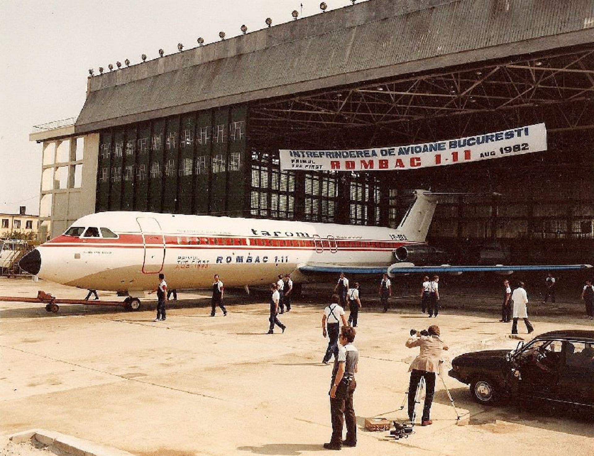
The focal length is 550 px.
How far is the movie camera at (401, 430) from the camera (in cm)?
800.8
